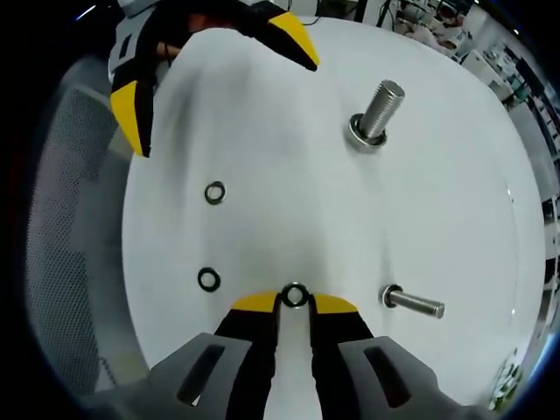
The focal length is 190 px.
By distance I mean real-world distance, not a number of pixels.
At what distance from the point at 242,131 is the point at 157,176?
0.093m

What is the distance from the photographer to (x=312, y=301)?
0.312 feet

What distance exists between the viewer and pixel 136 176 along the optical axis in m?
0.143

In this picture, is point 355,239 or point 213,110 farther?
point 213,110

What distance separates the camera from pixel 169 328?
113mm

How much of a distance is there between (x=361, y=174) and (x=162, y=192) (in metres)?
0.173

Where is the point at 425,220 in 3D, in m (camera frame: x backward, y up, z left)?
(-0.132, -0.007, -0.124)

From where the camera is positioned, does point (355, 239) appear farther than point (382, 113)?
Yes

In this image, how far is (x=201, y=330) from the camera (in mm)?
114

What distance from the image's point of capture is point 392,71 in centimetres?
18.0

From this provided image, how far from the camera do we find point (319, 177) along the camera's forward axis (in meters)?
0.140

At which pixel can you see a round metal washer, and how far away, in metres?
(294, 297), 0.121 metres

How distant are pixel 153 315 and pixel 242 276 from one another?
0.100 m

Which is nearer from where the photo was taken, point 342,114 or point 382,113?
point 382,113

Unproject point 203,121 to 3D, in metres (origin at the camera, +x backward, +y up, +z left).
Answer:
(-0.155, 0.092, 0.083)

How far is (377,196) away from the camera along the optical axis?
0.137 m

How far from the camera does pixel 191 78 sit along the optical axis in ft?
0.573

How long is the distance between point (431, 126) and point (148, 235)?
32.8 centimetres
